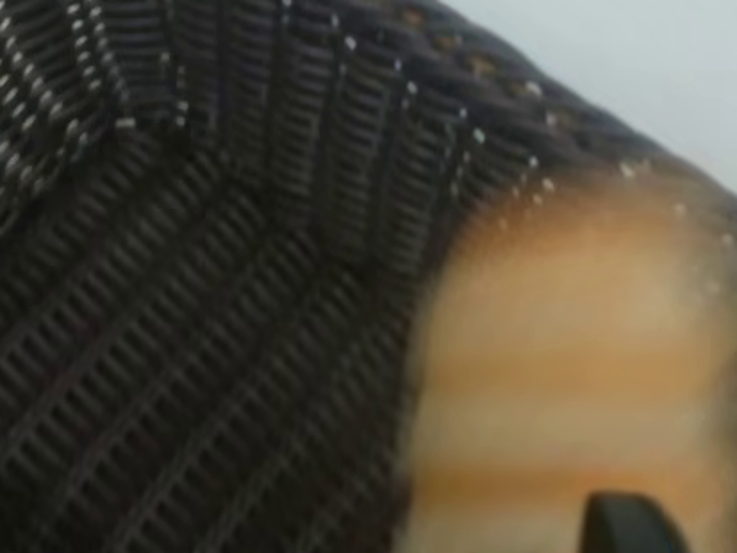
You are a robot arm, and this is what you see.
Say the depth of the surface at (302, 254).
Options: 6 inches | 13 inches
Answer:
13 inches
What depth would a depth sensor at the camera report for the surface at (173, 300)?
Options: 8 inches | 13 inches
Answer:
13 inches
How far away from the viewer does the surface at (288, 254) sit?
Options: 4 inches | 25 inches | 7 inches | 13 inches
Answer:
13 inches
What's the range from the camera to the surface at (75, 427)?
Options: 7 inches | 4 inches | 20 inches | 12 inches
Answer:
12 inches
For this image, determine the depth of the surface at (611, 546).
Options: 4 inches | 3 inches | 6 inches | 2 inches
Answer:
4 inches
